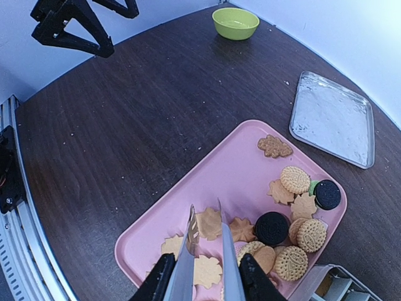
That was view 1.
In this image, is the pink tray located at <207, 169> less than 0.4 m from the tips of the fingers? yep
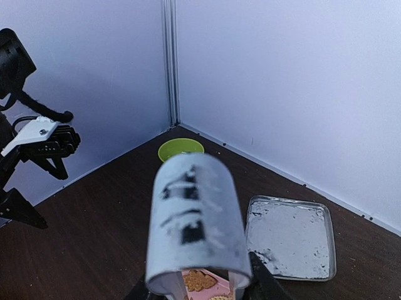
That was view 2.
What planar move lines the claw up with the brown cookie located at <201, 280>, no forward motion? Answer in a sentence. Translate 0.006 m left and 0.228 m down.
